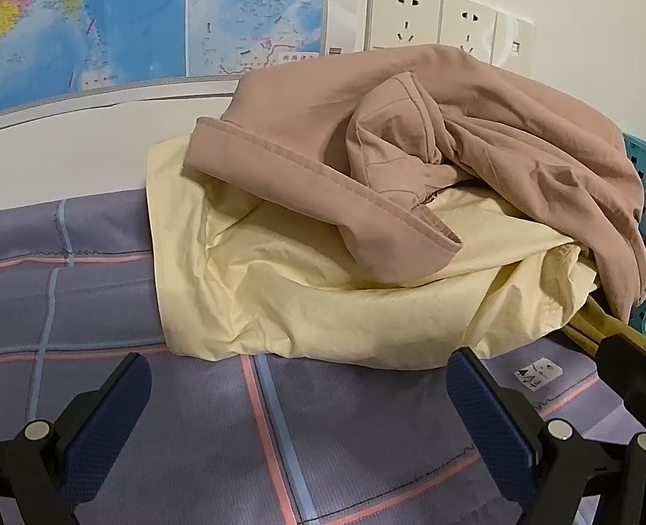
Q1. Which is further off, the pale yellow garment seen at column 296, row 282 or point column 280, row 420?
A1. The pale yellow garment seen at column 296, row 282.

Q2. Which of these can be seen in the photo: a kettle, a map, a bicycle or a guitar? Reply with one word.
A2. Map

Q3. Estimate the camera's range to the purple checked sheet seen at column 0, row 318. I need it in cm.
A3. 23 cm.

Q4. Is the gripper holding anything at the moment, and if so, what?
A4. Nothing, it's empty

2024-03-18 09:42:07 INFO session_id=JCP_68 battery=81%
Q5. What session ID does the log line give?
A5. The session ID in the log line is JCP_68.

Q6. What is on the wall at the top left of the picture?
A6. It is a map with blue sea areas.

